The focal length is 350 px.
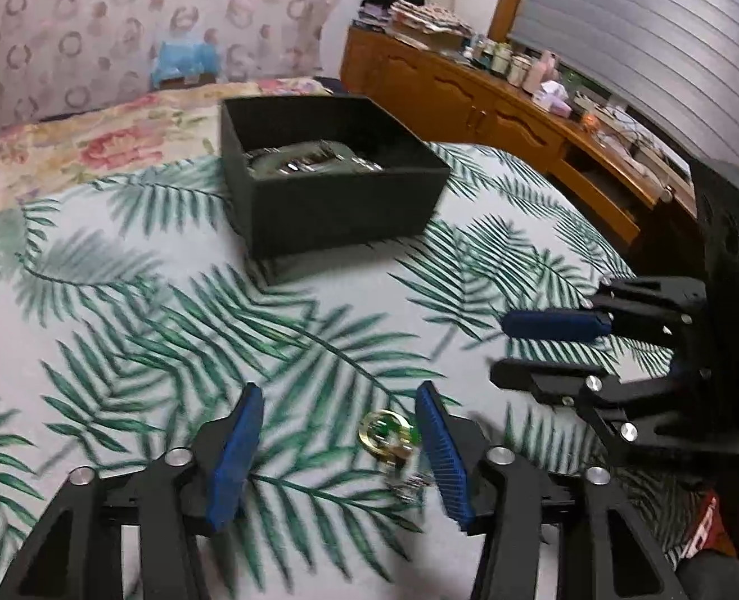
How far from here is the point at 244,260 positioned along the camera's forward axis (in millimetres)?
191

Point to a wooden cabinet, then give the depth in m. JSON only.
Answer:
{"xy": [510, 112], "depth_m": 1.134}

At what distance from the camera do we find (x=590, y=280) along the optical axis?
0.283 m

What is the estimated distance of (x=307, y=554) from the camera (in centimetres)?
10.8

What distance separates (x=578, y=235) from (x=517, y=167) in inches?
4.97

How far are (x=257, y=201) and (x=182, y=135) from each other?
2.927 feet

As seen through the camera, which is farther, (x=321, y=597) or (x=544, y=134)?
(x=544, y=134)

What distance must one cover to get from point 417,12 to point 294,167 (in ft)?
5.612

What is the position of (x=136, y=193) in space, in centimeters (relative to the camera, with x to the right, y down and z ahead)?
(-16.9, -8.0, 20.4)

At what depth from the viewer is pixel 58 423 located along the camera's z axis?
0.102 metres

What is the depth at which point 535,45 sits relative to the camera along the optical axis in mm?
1279

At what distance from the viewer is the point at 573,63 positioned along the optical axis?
1.161 metres

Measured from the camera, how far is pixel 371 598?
100 mm

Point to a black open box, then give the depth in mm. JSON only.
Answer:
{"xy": [330, 185], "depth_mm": 172}

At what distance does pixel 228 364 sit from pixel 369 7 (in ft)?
7.412

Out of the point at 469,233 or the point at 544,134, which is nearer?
the point at 469,233

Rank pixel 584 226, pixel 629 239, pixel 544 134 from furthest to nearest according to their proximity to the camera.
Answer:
pixel 544 134 → pixel 629 239 → pixel 584 226

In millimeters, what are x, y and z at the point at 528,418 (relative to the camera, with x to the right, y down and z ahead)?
(91, 66, 173)

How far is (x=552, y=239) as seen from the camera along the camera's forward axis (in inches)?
12.02
